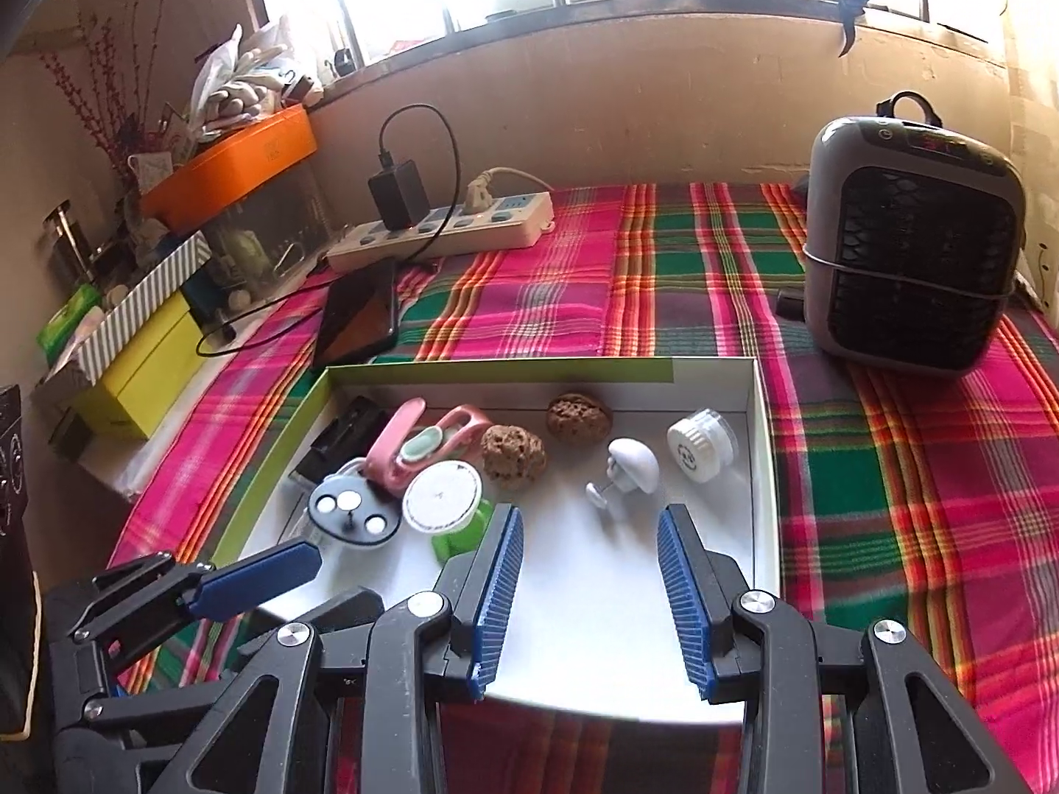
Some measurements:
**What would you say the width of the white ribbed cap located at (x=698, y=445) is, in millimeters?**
around 26 mm

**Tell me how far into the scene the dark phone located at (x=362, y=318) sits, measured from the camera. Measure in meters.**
around 0.329 m

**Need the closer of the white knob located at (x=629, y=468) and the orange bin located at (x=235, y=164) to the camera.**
the white knob

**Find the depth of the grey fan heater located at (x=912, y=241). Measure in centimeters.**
around 15.6 cm

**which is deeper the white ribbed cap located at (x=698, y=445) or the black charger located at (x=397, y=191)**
the black charger

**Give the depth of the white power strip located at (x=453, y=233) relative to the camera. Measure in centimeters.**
around 38.3 cm

